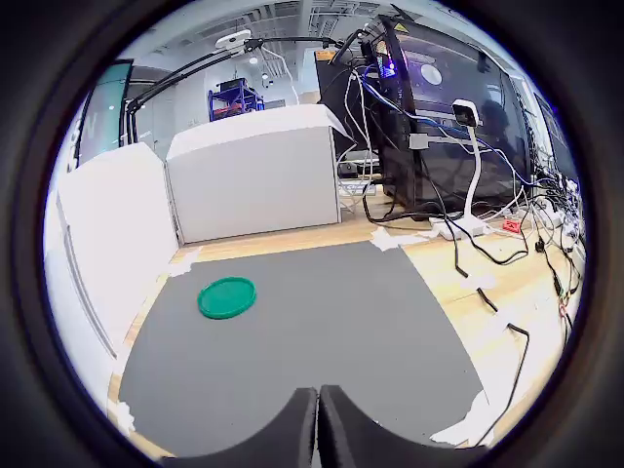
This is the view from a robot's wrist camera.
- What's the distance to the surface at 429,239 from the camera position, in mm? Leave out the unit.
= 434
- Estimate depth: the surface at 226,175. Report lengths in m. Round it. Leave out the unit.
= 0.49
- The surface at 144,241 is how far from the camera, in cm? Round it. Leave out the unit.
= 39
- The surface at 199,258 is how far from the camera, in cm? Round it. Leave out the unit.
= 48
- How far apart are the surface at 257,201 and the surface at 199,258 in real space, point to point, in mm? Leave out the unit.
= 158
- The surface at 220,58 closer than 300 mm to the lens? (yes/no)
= no
